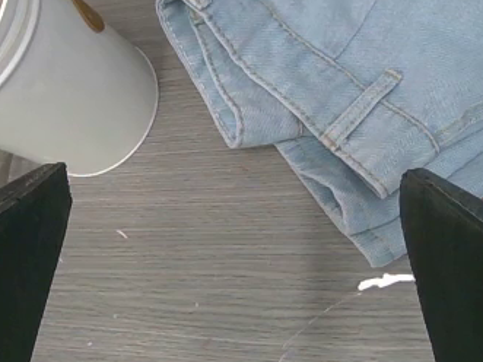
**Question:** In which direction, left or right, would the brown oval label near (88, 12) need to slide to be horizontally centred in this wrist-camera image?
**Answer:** right

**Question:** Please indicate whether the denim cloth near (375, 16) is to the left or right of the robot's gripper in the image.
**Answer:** right

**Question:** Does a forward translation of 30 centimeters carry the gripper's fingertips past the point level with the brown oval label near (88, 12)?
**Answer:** yes

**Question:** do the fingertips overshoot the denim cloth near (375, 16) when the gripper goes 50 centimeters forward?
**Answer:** yes

